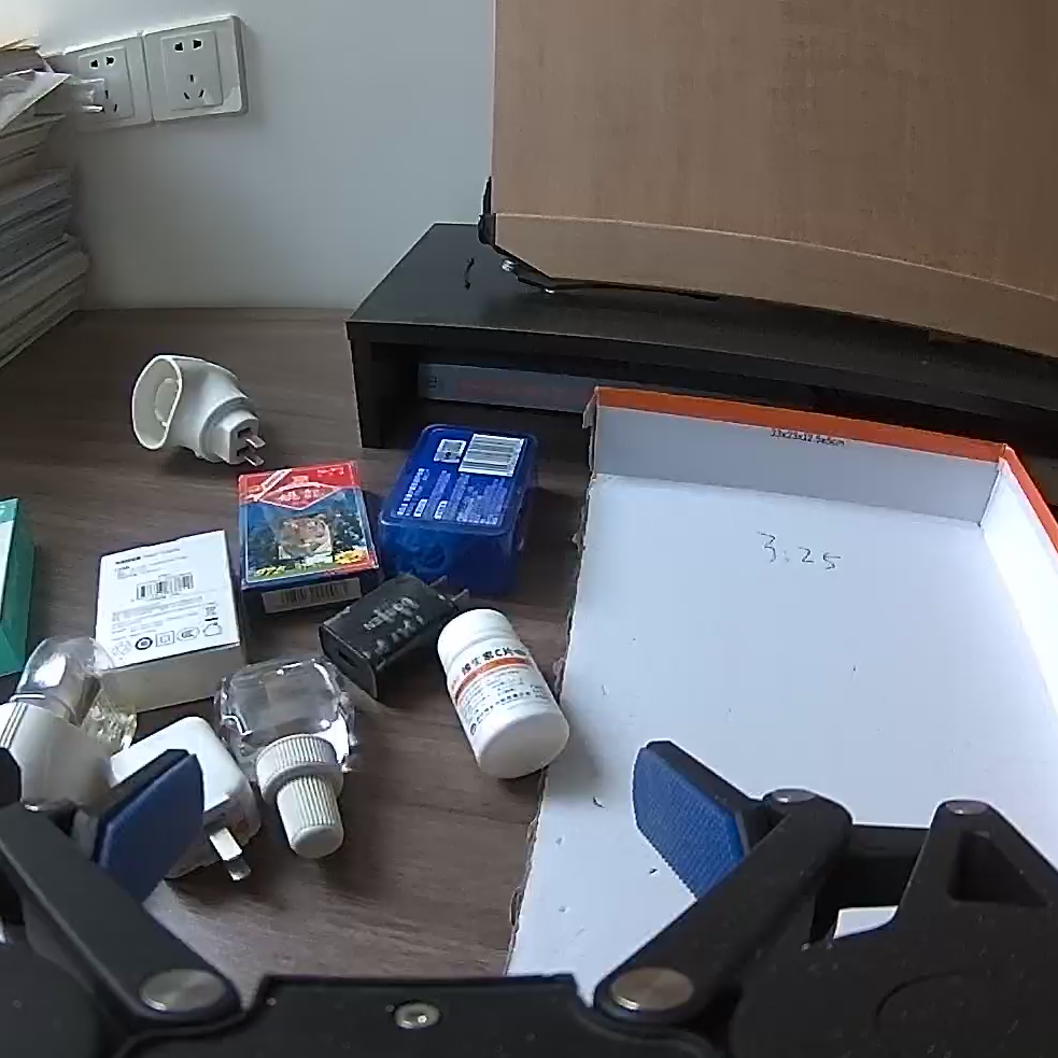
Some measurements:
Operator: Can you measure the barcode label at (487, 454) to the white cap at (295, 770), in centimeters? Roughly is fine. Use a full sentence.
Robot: From the barcode label at (487, 454) to the white cap at (295, 770) it is 19 cm.
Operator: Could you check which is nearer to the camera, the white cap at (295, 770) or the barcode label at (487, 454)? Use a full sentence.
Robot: Measured from the camera, the closer of the white cap at (295, 770) and the barcode label at (487, 454) is the white cap.
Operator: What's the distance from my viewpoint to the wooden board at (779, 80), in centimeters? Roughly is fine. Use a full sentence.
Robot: The wooden board at (779, 80) is at a depth of 34 cm.
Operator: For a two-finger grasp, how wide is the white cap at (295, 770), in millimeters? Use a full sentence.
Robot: For the white cap at (295, 770), the width is 22 mm.
